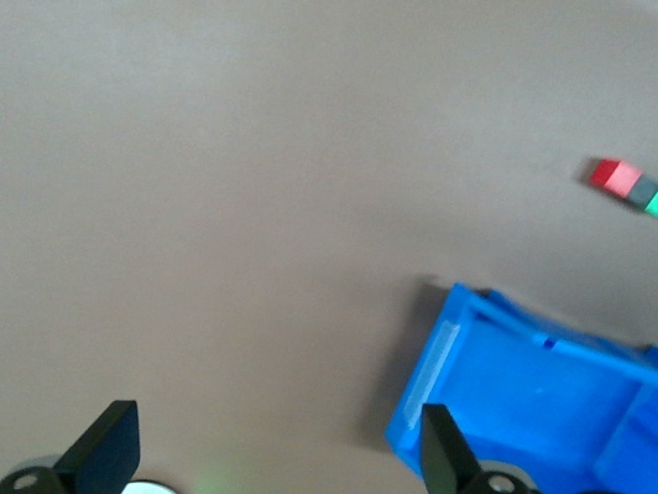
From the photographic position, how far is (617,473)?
0.73 meters

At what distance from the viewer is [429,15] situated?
57.8cm

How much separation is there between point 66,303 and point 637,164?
0.78m

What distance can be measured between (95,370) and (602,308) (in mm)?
721

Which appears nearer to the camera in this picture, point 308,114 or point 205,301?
point 308,114

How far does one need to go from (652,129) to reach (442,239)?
30.5 cm

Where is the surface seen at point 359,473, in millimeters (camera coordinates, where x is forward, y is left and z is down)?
(726, -46, 346)

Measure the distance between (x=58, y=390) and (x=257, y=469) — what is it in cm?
31.1

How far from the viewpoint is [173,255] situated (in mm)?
625

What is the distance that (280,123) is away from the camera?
59.4 centimetres

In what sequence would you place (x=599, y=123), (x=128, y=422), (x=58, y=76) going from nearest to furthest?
(x=128, y=422) → (x=58, y=76) → (x=599, y=123)

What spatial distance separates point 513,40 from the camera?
59.3 centimetres

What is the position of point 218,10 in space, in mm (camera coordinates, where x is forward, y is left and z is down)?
(558, 130, -277)

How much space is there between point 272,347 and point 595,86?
0.54m

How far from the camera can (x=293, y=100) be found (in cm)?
58.9

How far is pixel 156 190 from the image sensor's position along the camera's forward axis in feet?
1.98

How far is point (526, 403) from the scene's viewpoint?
0.71 m

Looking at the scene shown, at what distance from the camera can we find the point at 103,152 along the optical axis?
587 millimetres

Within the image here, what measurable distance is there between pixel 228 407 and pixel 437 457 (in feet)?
1.99

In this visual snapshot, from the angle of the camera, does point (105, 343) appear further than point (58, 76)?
Yes

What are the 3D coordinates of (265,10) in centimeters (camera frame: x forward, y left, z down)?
(56.2, 7.5, -27.8)

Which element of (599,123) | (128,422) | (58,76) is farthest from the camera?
(599,123)

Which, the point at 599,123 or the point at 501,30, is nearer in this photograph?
the point at 501,30
